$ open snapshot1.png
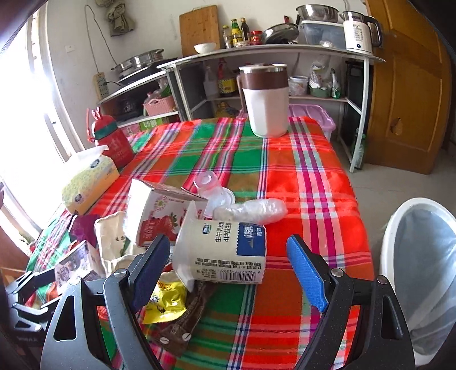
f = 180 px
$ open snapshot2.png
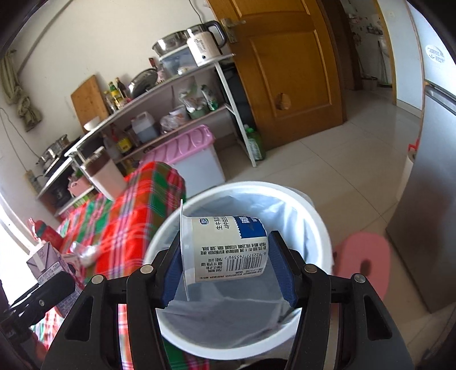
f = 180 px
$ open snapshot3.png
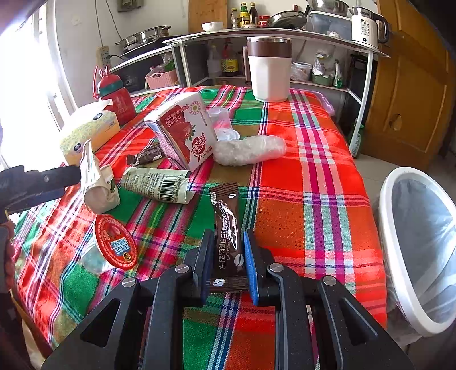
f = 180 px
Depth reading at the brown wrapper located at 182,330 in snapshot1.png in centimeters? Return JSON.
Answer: {"answer_cm": 10.3}
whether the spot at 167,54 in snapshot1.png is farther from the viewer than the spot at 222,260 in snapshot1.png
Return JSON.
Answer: {"answer": true}
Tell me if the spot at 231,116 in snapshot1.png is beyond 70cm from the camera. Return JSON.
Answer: {"answer": true}
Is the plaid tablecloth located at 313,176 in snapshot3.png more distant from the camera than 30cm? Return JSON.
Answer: {"answer": false}
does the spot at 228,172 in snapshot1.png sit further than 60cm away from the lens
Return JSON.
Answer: {"answer": false}
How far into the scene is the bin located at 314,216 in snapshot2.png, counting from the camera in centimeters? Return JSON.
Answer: {"answer_cm": 18.2}
